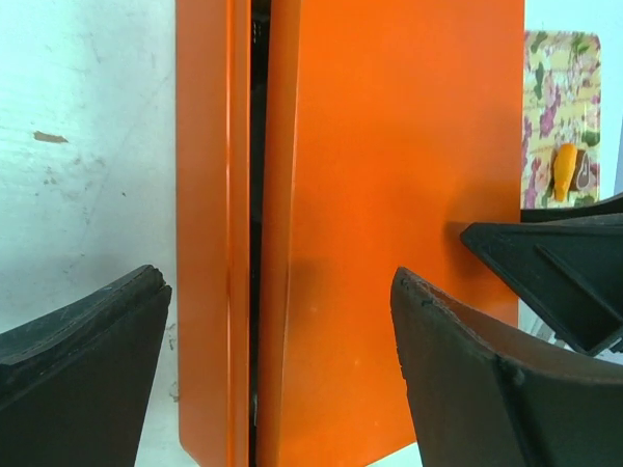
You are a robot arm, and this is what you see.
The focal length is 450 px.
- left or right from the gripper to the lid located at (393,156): right
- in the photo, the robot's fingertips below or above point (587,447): above
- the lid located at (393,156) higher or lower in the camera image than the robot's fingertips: higher
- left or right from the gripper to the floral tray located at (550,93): right
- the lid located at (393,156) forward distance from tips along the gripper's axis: 8 cm
